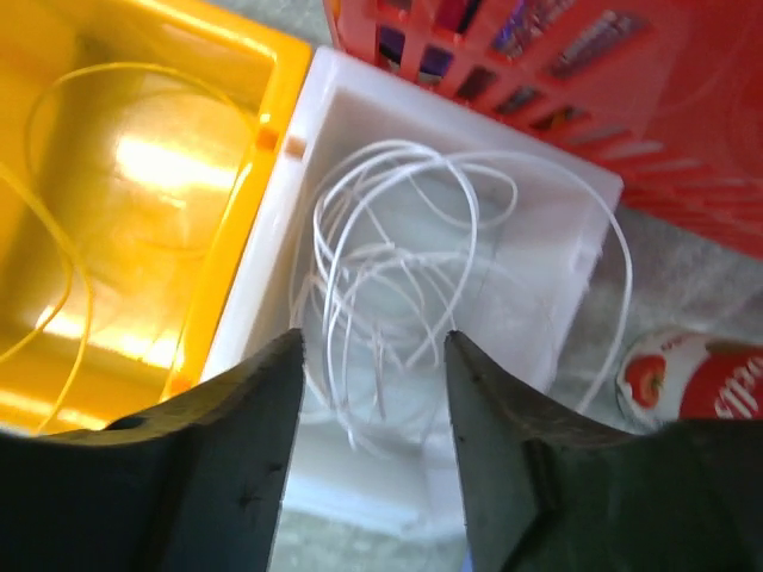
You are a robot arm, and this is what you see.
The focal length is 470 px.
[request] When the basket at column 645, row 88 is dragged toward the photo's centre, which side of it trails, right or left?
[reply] Right
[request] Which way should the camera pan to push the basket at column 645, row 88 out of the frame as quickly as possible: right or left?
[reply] Left
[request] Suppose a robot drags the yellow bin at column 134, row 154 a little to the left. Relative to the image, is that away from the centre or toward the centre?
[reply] Away from the centre
